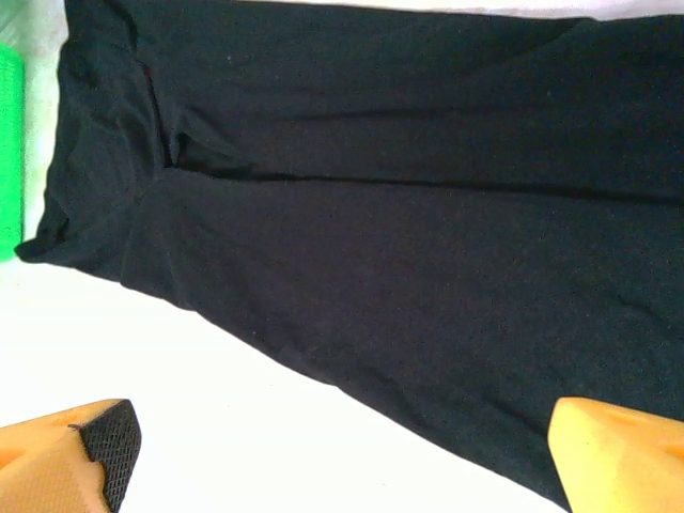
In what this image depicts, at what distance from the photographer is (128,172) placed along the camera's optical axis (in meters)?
0.412

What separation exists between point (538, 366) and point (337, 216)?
14.5 centimetres

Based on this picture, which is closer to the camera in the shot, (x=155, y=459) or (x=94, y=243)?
(x=155, y=459)

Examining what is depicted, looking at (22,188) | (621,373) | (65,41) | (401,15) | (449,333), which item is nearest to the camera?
(621,373)

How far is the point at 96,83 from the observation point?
0.458m

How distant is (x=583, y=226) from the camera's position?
195 millimetres

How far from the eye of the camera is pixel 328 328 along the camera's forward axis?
0.903 ft

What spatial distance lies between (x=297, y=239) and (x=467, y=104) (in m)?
0.137

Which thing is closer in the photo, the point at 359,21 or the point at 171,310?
the point at 359,21

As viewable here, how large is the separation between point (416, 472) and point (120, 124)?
1.372 ft

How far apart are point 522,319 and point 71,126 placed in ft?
1.760

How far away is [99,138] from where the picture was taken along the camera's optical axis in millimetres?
451

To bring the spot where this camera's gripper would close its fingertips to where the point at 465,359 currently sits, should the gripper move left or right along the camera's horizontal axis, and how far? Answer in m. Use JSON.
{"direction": "right", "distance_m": 0.065}

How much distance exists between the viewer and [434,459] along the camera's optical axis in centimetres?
23.2

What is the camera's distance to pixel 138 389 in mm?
398

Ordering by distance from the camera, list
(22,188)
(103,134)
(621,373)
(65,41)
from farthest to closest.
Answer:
1. (22,188)
2. (65,41)
3. (103,134)
4. (621,373)

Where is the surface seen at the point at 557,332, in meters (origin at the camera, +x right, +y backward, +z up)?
(0.103, -0.199, -0.034)

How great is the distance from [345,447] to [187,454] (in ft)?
0.542

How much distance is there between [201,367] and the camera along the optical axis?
1.139 ft

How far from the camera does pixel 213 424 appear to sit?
13.22 inches

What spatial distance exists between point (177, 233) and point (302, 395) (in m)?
0.183

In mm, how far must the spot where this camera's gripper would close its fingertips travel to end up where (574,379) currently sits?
149

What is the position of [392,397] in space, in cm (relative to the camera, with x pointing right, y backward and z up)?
(3.0, -24.7, -8.0)

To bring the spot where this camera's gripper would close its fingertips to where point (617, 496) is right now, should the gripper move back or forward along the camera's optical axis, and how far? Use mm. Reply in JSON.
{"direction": "back", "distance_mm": 21}

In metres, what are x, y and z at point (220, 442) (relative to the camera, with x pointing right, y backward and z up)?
(-0.096, -0.330, -0.144)

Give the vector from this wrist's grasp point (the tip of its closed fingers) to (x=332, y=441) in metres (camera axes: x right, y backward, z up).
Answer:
(-0.007, -0.177, -0.081)

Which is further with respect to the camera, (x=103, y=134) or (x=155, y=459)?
(x=103, y=134)
